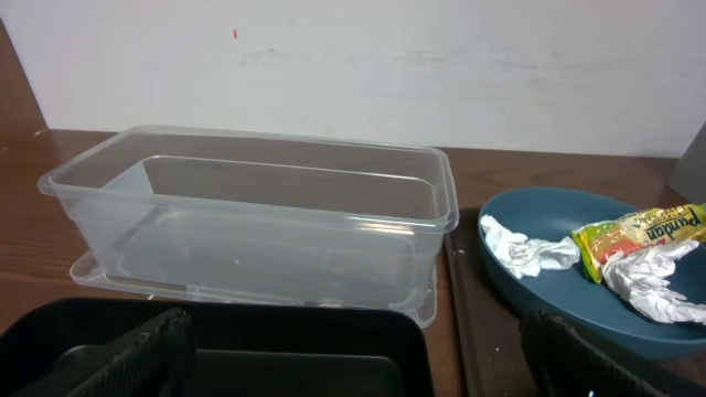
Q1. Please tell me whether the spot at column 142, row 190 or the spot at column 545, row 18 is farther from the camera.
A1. the spot at column 545, row 18

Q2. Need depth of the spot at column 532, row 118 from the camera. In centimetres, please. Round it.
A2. roughly 58 cm

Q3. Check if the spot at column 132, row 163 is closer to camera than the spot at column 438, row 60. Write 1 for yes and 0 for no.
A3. 1

